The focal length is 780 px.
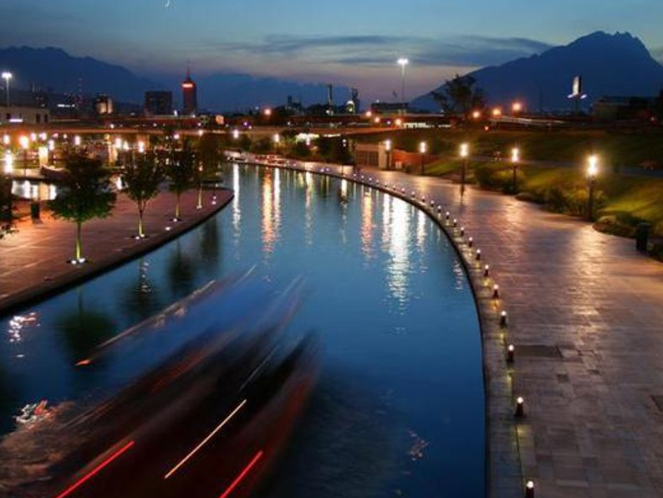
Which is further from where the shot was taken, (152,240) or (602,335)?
(152,240)

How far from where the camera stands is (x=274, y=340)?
19829 millimetres

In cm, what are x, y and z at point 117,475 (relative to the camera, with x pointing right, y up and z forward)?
(-329, -348, 1189)

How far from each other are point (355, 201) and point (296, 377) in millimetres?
36843

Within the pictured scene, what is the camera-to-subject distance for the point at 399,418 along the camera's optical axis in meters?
14.7

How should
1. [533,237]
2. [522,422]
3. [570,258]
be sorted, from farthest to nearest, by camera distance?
[533,237] → [570,258] → [522,422]

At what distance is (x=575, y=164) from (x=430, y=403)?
52656 millimetres

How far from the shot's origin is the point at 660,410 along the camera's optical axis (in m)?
13.6

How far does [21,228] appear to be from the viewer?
34669 millimetres

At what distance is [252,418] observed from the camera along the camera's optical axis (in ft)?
47.1

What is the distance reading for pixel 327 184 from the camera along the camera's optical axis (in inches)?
2627

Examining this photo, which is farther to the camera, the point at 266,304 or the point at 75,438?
the point at 266,304

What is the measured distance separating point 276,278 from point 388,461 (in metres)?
15.2

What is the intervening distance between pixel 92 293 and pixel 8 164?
48.7 m

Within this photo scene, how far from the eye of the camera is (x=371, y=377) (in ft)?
55.9

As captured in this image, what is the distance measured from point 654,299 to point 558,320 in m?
4.10

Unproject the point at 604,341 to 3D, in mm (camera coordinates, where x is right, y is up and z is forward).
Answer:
(6158, -2068, 17864)

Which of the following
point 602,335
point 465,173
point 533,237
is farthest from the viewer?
point 465,173

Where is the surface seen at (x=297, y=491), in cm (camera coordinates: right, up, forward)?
(-51, -360, 1161)

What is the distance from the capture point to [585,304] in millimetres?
21496

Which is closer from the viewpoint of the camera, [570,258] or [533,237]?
[570,258]

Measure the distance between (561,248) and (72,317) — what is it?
19.2 meters

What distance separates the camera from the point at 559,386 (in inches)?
579
